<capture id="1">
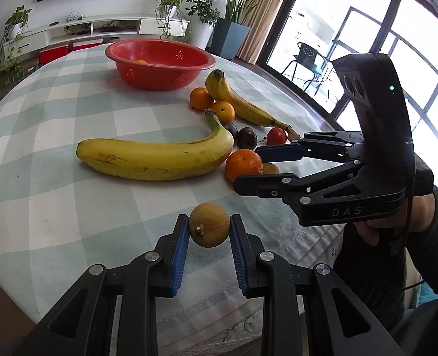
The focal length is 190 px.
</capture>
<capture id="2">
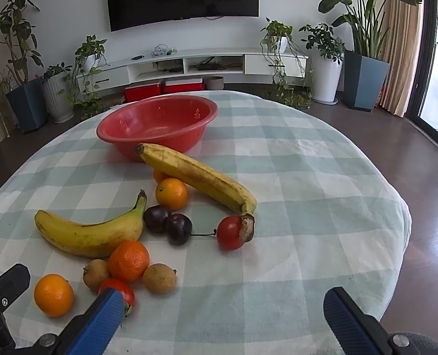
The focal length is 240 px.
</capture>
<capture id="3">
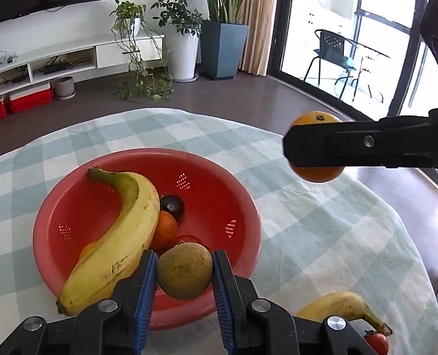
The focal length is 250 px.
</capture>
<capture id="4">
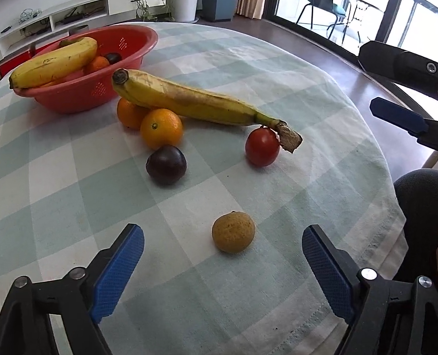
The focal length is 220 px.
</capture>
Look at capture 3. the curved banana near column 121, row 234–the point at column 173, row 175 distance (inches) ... 4.9
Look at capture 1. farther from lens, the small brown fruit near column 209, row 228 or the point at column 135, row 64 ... point at column 135, row 64
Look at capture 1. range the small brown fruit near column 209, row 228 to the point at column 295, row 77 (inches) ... 117.1
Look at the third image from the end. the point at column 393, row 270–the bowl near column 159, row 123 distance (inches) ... 16.8
